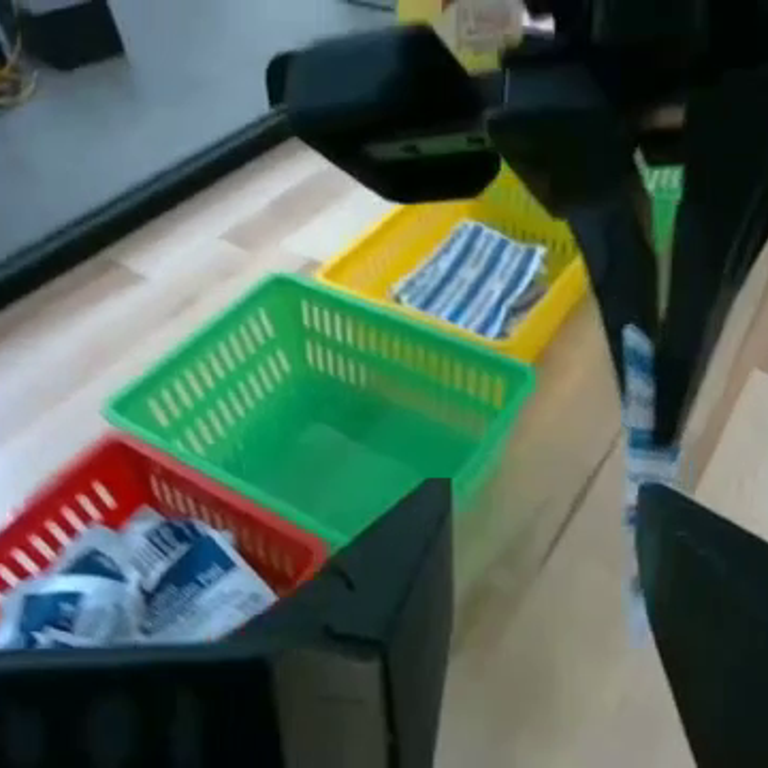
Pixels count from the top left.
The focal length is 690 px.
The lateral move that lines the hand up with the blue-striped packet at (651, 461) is 0.025 meters right.
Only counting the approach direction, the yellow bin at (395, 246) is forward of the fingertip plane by 0.300 meters.
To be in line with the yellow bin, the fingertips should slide 0.065 meters left.
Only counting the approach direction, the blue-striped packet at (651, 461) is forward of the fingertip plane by 0.041 meters.
